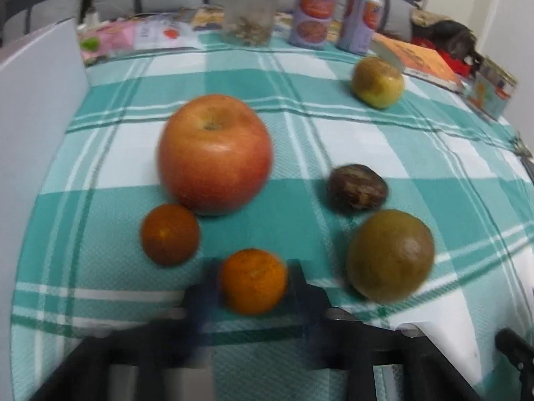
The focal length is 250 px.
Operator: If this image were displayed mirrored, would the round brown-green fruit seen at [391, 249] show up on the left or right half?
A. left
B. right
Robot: A. left
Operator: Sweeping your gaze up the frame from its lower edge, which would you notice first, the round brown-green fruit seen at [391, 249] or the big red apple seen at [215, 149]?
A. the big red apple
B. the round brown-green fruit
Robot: B. the round brown-green fruit
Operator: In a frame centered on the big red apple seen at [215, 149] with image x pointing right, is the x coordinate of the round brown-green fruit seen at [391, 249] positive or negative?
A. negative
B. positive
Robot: B. positive
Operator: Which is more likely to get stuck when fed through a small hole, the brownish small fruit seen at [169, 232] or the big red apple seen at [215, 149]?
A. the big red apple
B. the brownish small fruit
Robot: A. the big red apple
